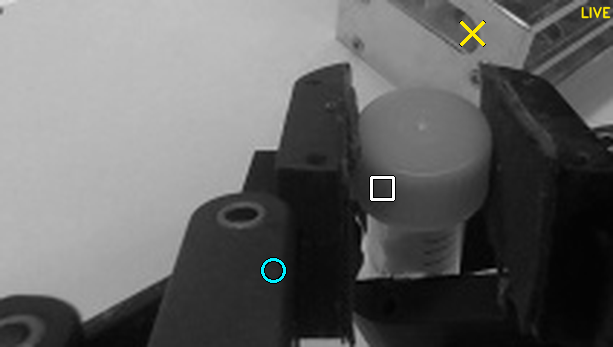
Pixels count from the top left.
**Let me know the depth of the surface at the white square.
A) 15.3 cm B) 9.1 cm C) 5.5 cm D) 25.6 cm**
B

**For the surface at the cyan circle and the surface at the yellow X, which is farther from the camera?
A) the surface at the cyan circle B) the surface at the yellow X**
B

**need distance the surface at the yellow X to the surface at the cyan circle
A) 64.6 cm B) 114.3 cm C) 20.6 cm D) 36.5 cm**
C

